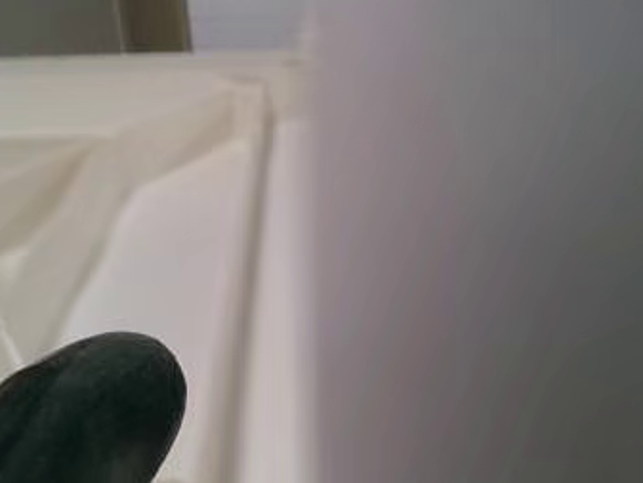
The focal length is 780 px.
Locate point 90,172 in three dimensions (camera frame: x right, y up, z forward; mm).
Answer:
(-123, 37, 418)

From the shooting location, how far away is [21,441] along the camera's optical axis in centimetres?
6.9

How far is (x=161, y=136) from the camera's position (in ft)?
1.494

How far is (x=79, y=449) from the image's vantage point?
0.071 metres

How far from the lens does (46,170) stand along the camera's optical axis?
0.418 metres

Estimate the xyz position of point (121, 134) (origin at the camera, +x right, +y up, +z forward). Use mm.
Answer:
(-117, 62, 459)

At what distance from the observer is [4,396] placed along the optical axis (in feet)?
0.253

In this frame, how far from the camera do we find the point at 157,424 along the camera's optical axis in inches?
3.47

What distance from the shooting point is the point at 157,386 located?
0.295 feet

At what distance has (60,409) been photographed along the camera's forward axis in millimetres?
74

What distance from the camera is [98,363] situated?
0.279 ft
